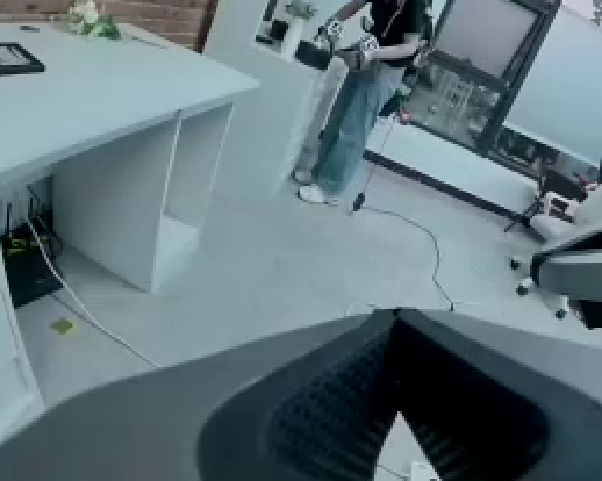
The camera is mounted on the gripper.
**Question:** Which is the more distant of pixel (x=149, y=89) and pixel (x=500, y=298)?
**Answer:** pixel (x=500, y=298)

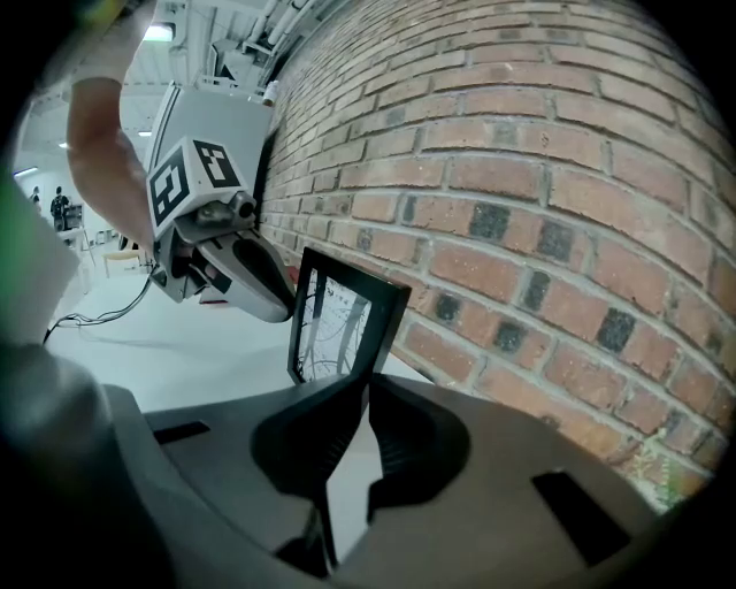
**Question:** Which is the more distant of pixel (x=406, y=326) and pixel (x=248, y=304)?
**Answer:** pixel (x=406, y=326)

